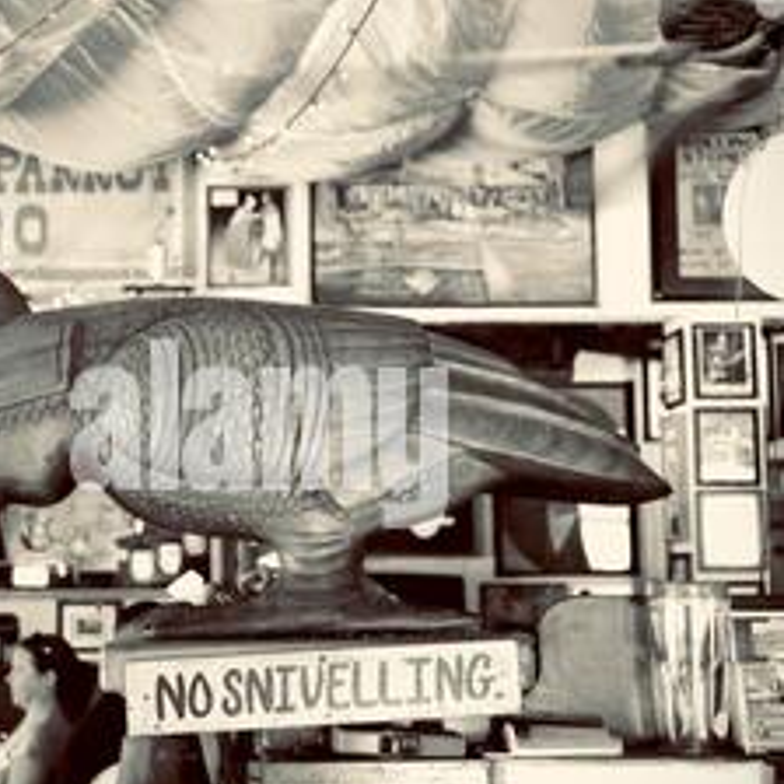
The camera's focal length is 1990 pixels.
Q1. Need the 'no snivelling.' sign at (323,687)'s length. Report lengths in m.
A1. approx. 0.47 meters

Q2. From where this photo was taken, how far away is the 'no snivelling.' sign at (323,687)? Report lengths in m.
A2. approx. 2.38 meters

